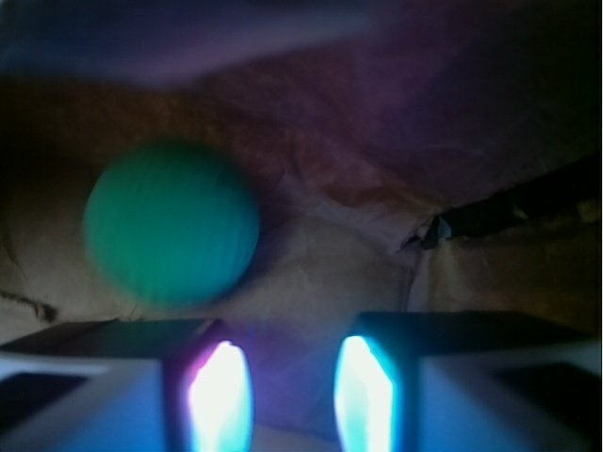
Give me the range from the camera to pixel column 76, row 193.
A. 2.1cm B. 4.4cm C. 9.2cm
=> C
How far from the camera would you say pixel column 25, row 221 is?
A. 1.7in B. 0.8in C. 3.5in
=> C
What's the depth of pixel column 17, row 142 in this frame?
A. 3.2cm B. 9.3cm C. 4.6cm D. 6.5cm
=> B
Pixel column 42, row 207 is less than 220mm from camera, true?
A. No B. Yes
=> B
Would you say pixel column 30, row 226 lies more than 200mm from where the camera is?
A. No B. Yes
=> A
